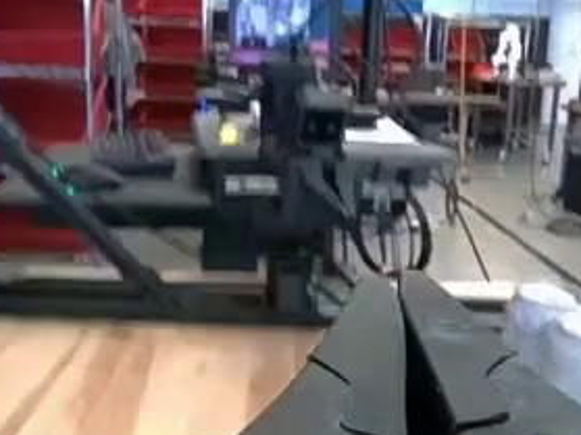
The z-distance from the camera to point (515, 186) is 5672 millimeters.
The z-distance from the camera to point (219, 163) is 594 millimeters.
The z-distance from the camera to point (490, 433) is 61 millimeters.
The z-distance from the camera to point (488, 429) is 61 millimeters.
